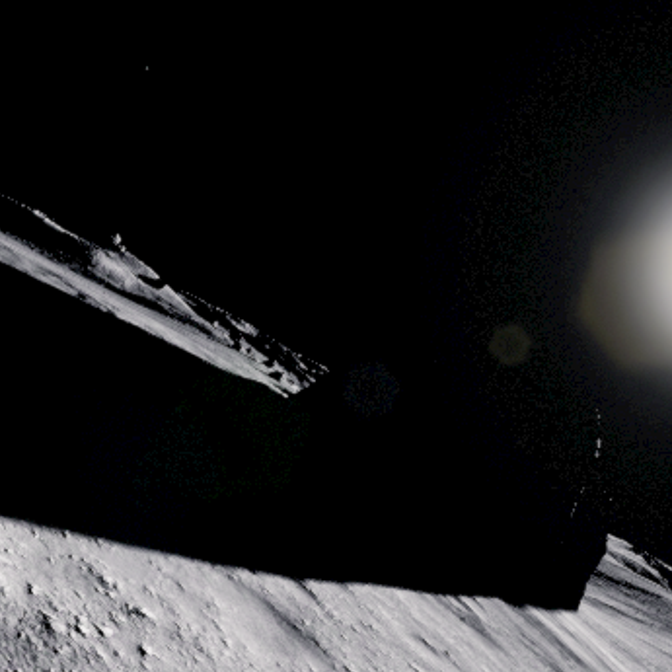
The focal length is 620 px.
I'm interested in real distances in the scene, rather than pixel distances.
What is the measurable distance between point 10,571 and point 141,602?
776 millimetres

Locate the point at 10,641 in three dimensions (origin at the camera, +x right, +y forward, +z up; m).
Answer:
(-1.29, 2.80, -1.28)

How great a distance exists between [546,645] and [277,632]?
10.3 m

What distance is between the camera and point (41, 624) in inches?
119

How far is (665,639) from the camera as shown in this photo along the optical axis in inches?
1838

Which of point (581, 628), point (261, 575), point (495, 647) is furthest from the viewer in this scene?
point (581, 628)

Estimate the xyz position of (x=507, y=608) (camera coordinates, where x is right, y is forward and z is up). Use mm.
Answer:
(3914, 13210, -6205)

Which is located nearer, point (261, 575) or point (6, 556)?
point (6, 556)

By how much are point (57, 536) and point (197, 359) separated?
1586 cm

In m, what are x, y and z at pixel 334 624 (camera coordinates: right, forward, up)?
(0.03, 5.54, -2.61)

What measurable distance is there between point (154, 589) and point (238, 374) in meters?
19.5

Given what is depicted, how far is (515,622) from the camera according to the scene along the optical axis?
12.2 meters

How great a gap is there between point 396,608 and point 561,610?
766 inches

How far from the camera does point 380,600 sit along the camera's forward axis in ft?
23.9

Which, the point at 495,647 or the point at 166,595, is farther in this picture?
the point at 495,647

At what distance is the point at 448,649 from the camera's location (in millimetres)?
7279

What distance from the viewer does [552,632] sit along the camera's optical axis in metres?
15.5

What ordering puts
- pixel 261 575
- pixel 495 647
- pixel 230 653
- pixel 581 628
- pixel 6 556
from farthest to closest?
pixel 581 628, pixel 495 647, pixel 261 575, pixel 230 653, pixel 6 556

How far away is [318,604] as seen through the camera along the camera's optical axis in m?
5.74

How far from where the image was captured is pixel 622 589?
220ft

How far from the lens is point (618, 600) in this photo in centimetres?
6057

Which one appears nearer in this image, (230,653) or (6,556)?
(6,556)

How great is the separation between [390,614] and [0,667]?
518 cm
